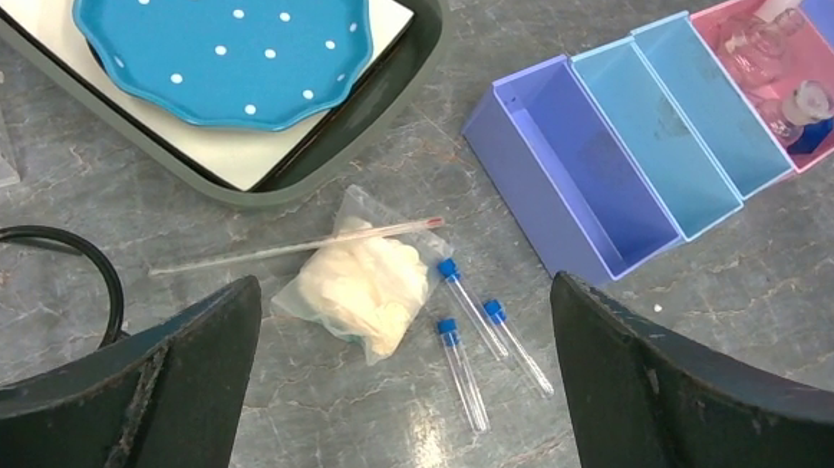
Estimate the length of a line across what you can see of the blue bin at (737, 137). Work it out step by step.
True span ≈ 16.9 cm
Opposite edges: (657, 22), (770, 183)
Apparent span = √((770 - 657)² + (183 - 22)²) = 197 px
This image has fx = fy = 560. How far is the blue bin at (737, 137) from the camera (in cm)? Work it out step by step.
Depth = focal length · true span / apparent span = 560 · 16.9 / 197 = 48.0 cm
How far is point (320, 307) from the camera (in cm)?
36.8
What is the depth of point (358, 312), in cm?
37.3
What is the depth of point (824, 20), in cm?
67.5
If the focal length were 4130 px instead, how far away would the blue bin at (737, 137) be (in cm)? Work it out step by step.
Depth = focal length · true span / apparent span = 4130 · 16.9 / 197 = 354.3 cm
